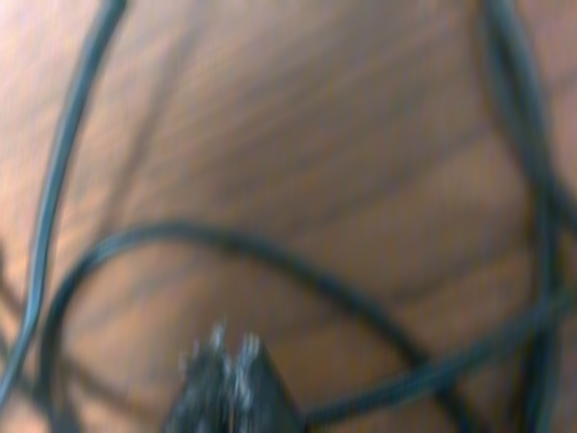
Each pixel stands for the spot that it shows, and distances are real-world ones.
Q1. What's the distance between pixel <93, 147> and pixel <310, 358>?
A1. 9.6 centimetres

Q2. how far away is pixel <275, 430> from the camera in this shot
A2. 6.5 centimetres

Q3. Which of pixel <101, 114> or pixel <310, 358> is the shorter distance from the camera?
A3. pixel <310, 358>

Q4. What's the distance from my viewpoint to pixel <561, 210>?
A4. 12.0 centimetres

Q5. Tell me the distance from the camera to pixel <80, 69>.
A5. 16.4 centimetres

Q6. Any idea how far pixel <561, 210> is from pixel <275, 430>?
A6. 8.9 centimetres

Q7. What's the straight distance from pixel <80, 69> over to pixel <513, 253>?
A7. 14.6 centimetres

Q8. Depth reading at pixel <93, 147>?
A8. 15.4 centimetres

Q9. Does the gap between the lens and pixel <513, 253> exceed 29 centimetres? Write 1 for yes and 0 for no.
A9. 0

